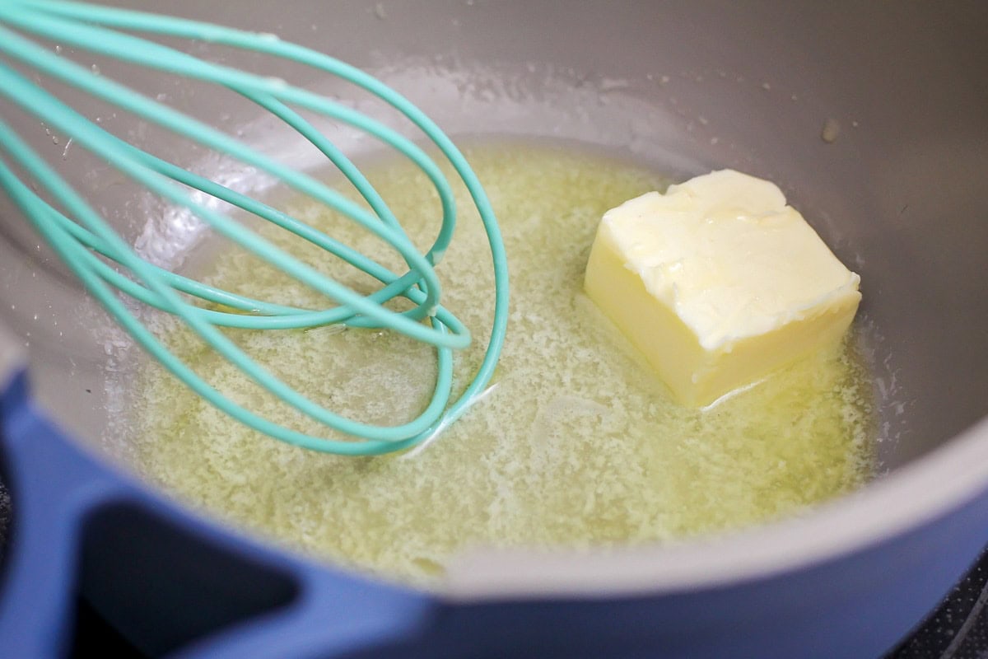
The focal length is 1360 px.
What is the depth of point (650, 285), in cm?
26.3
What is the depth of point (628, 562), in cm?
17.2
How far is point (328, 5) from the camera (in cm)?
29.8
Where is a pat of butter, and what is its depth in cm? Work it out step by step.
Location: (717, 282)
Opposite edges: (591, 257), (855, 310)
Span in pixels = sqrt((855 - 591)^2 + (310 - 257)^2) = 269 px
Actual span: about 5.3 cm
Depth = focal length * actual span / span in pixels = 1360 * 5.3 / 269 = 26.8 cm
